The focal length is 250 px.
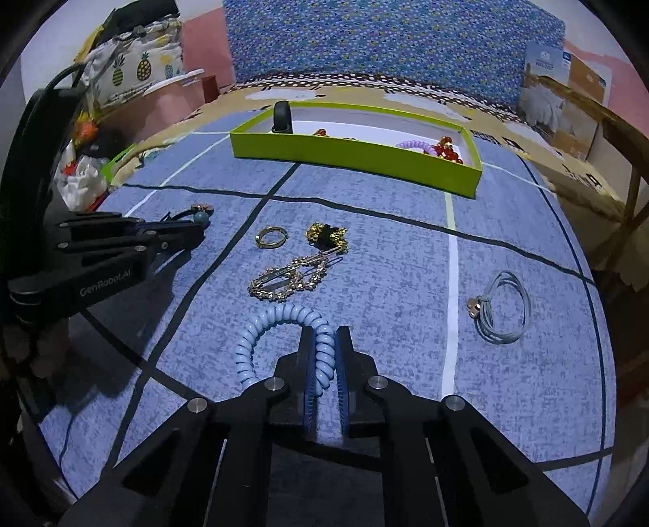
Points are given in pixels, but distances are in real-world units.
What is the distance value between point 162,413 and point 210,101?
146.0 cm

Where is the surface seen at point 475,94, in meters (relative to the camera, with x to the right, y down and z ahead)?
(0.839, -0.975, 0.912)

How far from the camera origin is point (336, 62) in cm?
99.3

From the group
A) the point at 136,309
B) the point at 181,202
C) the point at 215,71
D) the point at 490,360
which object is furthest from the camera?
the point at 215,71

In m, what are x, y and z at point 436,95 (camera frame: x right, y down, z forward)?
(0.546, -0.850, 0.881)

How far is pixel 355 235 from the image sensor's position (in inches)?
6.86

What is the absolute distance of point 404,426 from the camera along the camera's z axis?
5.6 centimetres

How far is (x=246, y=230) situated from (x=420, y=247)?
128 mm

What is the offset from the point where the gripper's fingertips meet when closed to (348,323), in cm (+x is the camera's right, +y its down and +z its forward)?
(1.3, -0.9, 0.3)

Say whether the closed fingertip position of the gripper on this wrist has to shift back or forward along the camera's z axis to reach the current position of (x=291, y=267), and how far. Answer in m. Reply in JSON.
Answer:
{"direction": "forward", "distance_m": 0.028}

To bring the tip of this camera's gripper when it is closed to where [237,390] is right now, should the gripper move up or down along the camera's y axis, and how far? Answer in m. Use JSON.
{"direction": "down", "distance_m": 0.022}

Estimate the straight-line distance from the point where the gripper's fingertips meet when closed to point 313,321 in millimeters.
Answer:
12

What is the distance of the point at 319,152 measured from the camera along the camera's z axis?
0.765 feet

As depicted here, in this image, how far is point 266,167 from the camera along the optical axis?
247 millimetres

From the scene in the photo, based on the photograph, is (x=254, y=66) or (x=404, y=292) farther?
(x=254, y=66)

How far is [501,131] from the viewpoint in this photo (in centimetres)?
61.9

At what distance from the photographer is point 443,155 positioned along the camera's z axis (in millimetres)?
234

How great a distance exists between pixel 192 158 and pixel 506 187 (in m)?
0.409

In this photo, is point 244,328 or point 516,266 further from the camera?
point 516,266

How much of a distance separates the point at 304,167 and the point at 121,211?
0.222 meters

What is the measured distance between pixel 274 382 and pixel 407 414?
4.3 centimetres

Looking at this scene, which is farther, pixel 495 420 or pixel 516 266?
pixel 516 266

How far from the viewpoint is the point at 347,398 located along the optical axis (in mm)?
73

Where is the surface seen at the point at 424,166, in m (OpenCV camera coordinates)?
(0.095, -0.099, 0.205)

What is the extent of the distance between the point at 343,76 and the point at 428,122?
1.078 metres

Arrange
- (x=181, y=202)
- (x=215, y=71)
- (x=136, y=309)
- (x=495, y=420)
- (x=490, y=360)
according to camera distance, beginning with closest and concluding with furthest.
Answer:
(x=495, y=420), (x=490, y=360), (x=136, y=309), (x=181, y=202), (x=215, y=71)

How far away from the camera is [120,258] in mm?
93
